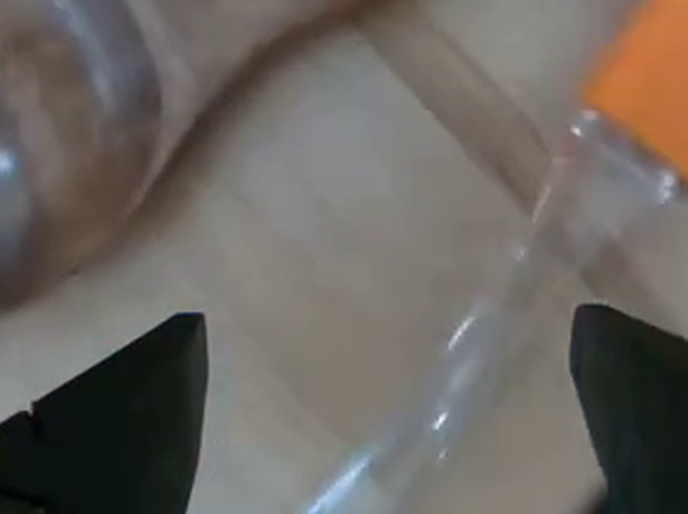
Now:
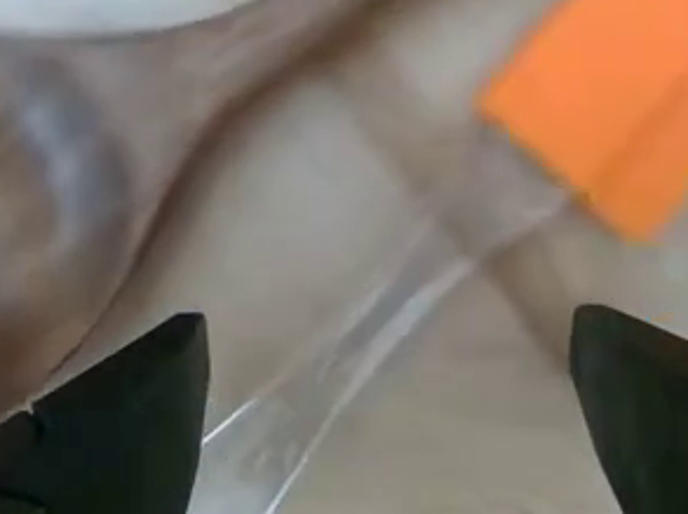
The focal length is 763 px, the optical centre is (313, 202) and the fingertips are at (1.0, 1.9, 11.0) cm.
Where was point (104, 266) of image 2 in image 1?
[133, 179]
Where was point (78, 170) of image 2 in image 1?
[115, 83]
